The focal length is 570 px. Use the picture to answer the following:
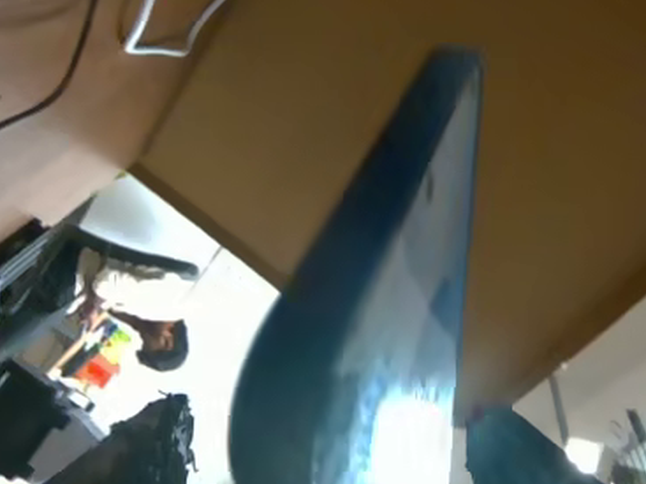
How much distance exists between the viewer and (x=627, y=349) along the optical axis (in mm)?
2537

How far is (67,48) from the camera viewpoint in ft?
1.49

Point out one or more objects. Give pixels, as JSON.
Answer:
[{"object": "phone", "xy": [379, 296]}, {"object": "black cable", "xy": [6, 124]}]

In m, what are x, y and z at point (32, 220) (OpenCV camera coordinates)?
(-0.329, -0.024, 0.659)

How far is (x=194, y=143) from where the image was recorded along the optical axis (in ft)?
3.14

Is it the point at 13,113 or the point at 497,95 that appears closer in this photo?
the point at 13,113

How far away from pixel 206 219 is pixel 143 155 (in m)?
0.15

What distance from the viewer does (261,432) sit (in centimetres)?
6.6

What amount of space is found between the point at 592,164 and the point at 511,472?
0.85 meters

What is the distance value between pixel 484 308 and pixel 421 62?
1.392 ft

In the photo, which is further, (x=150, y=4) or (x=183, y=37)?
(x=183, y=37)

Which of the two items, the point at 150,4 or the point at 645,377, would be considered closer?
the point at 150,4

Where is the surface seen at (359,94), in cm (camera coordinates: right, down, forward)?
(5.6, -22.4, 85.8)

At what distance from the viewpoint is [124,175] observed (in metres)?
0.96

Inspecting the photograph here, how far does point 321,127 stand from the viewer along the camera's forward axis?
0.89 m

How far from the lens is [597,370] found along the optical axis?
268.1cm

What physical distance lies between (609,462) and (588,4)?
212.6 cm

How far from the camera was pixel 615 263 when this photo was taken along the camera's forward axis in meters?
0.89
